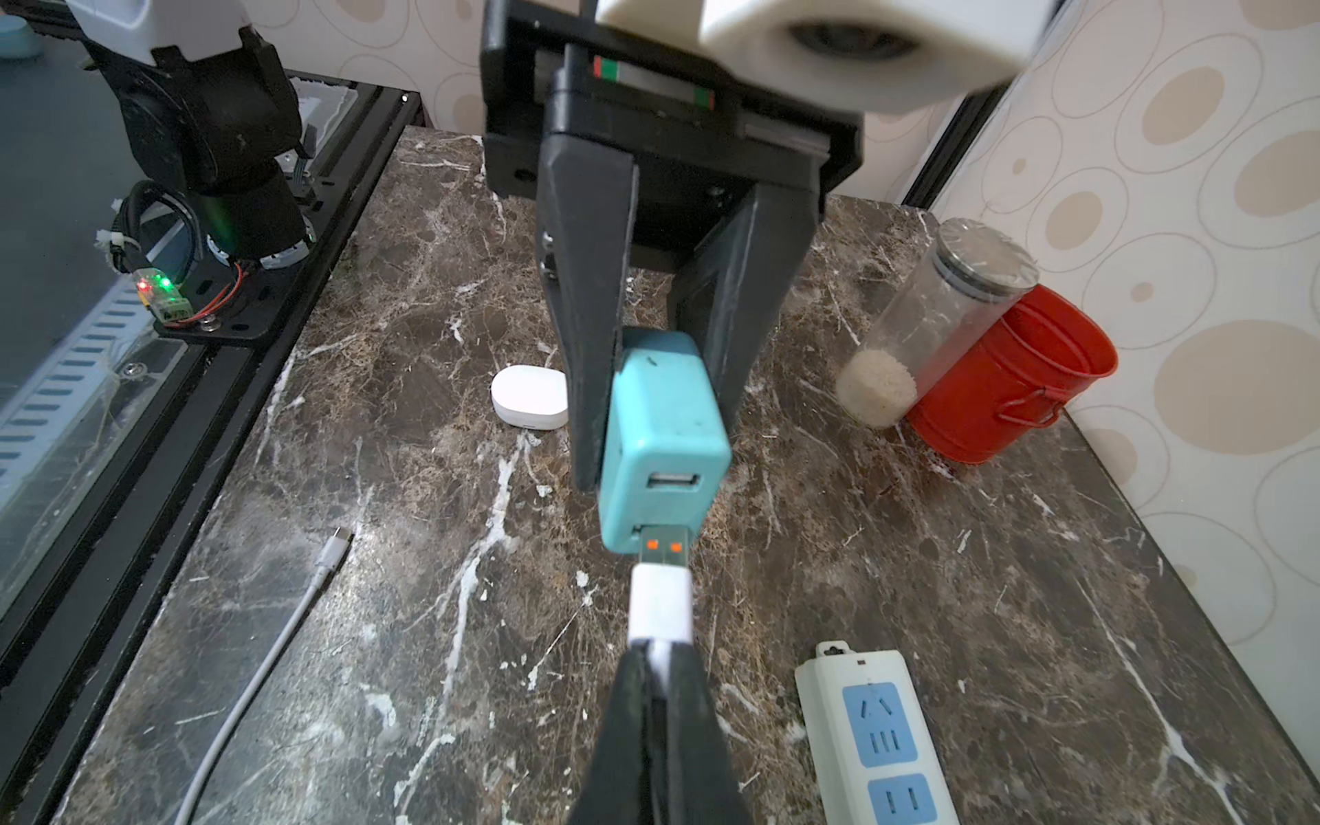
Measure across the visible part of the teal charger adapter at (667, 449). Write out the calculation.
Physical size ~ 5.5 cm
Endpoints: (655, 551), (682, 333)
Apparent size = sqrt((682 - 655)**2 + (551 - 333)**2) = 220 px
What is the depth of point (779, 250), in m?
0.120
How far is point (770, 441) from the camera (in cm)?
38.0
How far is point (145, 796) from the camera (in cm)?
20.3
